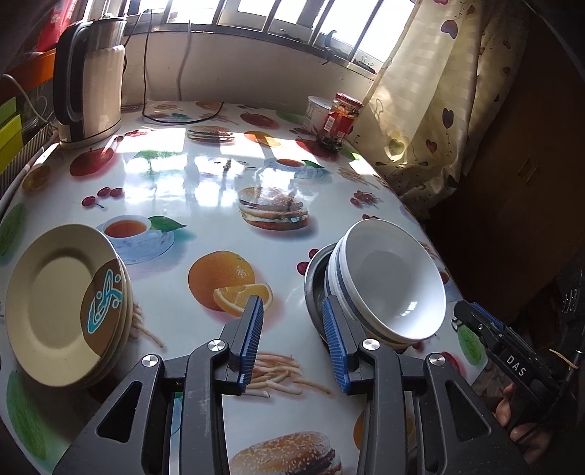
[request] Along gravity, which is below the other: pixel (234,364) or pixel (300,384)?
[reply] Pixel (300,384)
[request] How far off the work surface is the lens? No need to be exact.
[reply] 187 millimetres
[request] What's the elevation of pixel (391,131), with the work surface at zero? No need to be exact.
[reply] 87 millimetres
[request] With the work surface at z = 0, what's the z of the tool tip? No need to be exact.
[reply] 71 millimetres
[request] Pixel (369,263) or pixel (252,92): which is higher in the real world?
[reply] Pixel (369,263)
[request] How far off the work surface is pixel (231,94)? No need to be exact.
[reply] 17 millimetres
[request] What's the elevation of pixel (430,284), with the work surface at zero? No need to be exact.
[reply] 81 millimetres
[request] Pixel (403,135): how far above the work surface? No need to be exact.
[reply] 97 millimetres
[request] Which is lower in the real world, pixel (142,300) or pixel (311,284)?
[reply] Pixel (142,300)
